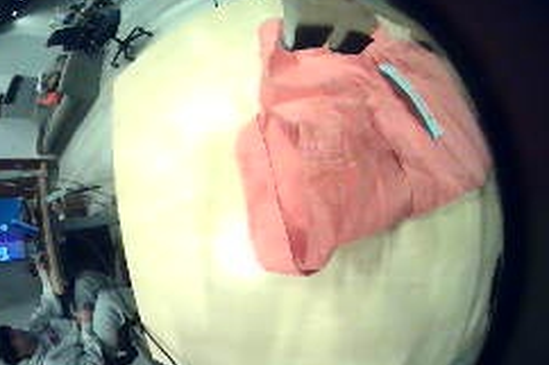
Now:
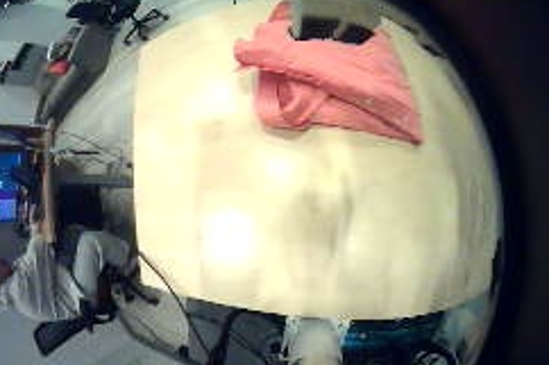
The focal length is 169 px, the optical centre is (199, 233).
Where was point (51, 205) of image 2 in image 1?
[54, 258]
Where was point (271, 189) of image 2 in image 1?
[287, 303]
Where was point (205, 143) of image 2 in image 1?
[198, 234]
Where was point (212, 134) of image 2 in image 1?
[206, 223]
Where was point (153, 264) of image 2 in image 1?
[159, 346]
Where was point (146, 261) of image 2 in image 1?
[152, 344]
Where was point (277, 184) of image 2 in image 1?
[296, 299]
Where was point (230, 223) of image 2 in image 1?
[237, 332]
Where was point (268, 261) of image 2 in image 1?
out of view
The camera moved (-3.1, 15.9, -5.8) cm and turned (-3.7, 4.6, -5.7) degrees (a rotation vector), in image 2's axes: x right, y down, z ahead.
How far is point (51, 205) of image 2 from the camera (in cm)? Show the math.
Same point in image 1: (54, 258)
Lens distortion: too large to triangulate
Depth ≈ 74.3 cm
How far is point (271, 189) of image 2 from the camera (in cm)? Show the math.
Same point in image 1: (287, 303)
Lens distortion: too large to triangulate
Depth ≈ 26.1 cm
